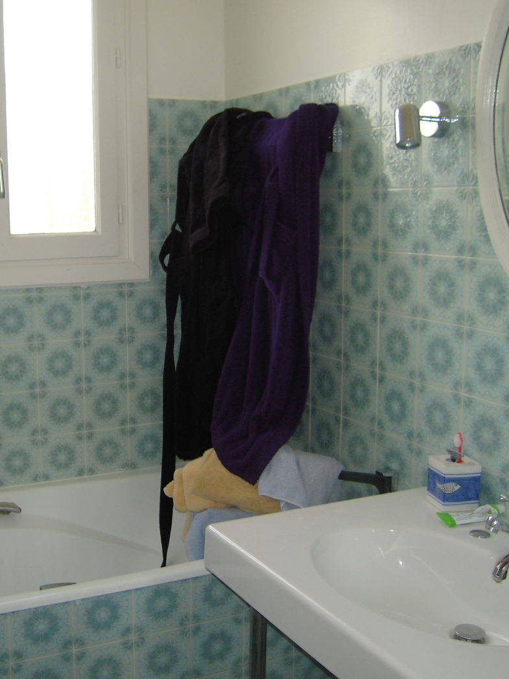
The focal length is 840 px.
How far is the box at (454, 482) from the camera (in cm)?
182.3
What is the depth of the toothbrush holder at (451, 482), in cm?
182.3
